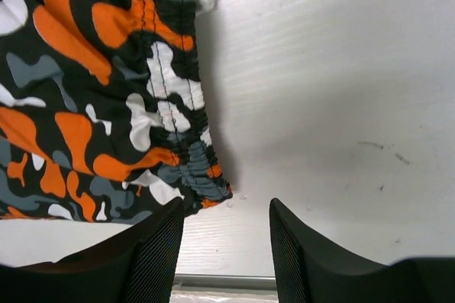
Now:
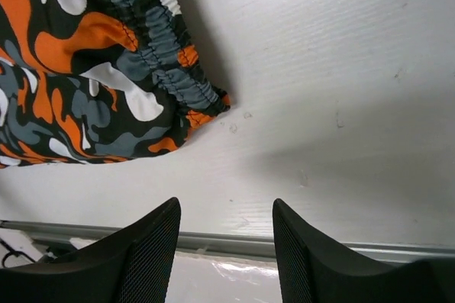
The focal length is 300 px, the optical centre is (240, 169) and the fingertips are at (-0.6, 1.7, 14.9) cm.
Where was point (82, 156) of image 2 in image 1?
[86, 221]
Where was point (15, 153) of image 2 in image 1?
out of view
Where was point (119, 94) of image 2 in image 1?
[144, 185]
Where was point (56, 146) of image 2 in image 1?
[55, 210]
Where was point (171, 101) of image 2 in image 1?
[192, 193]
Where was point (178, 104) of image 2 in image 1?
[196, 195]
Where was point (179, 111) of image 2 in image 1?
[195, 199]
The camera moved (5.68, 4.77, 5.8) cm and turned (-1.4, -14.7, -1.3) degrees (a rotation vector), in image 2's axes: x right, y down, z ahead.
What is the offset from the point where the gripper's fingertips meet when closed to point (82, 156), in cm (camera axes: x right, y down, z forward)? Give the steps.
In image 1: (86, 221)
Lens distortion: small
Without the rotation = (86, 221) rotated by (1.4, 14.7, 1.3) degrees = (173, 207)
Parallax in x = 173 - 82 = 91 px
Pixels from centre = 173 - 240 = -67 px
Depth = (focal length * move right - pixels from centre * move ahead) / parallax = (300 * 5.68 - (-67) * 5.8) / 91 = (1704 - (-388.6)) / 91 = 2092.6 / 91 = 23.0 cm
Right of the camera ~ -12.3 cm
Down from the camera ~ -1.0 cm
Offset = (right, down, depth) - fingertips = (-12.3, -1.0, 23.0) - (-0.6, 1.7, 14.9) = (-11.7, -2.7, 8.1) cm
Between the fingers? no
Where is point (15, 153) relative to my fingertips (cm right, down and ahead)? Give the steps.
In image 1: out of view, so can't triangulate
Depth by eye ~ 28.6 cm
Right of the camera ~ -21.9 cm
Down from the camera ~ -1.5 cm
Offset = (right, down, depth) - fingertips = (-21.9, -1.5, 28.6) - (-0.6, 1.7, 14.9) = (-21.3, -3.2, 13.7) cm
Between the fingers? no
